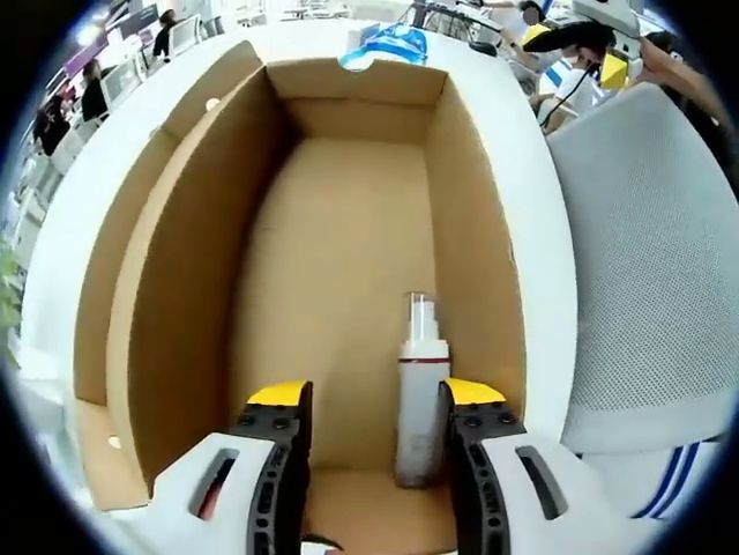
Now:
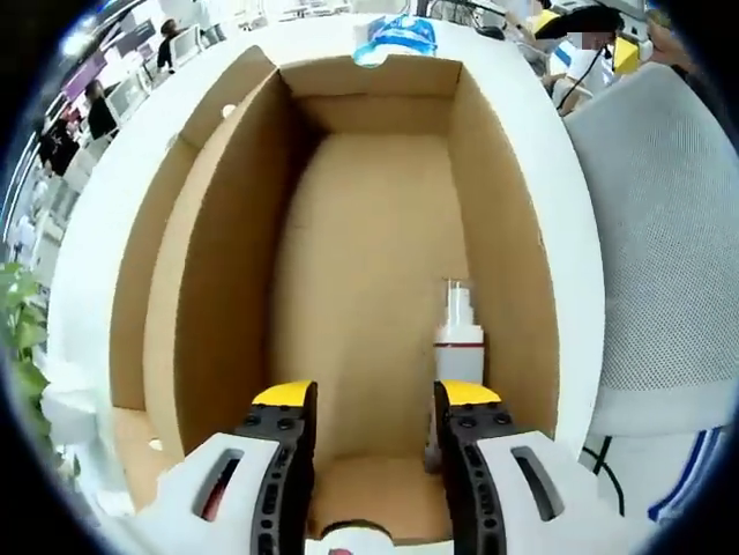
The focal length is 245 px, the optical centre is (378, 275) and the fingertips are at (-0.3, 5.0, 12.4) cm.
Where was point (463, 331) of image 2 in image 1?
[428, 346]
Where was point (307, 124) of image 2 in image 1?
[292, 125]
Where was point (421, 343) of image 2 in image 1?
[385, 356]
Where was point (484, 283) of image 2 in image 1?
[450, 297]
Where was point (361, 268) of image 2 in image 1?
[328, 276]
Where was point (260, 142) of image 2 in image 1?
[236, 140]
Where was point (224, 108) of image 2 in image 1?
[208, 101]
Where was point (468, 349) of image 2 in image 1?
[433, 365]
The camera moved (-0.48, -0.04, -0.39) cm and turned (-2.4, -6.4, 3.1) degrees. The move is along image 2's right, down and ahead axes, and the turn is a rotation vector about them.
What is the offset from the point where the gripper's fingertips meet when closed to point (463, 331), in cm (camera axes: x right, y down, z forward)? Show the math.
In image 1: (428, 346)
Lens distortion: small
Corrected for the turn = (428, 346) rotated by (2.4, 6.4, -3.1) degrees = (460, 333)
Disparity in x = 460 - 463 = -3 px, too small to triangulate
Depth ≈ 13.4 cm
Right of the camera ≈ 5.0 cm
Down from the camera ≈ 3.2 cm
From the fingertips = (right, down, depth) - fingertips = (5.0, 3.2, 13.4) - (-0.3, 5.0, 12.4) = (5.3, -1.8, 1.0) cm
Would closing now pinch that exact spot? no
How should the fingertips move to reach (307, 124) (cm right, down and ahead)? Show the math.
In image 1: (292, 125)
Lens distortion: too large to triangulate
Depth ≈ 19.8 cm
Right of the camera ≈ -6.9 cm
Down from the camera ≈ -14.7 cm
From the fingertips = (right, down, depth) - fingertips = (-6.9, -14.7, 19.8) - (-0.3, 5.0, 12.4) = (-6.6, -19.7, 7.4) cm
Would closing now pinch that exact spot? no
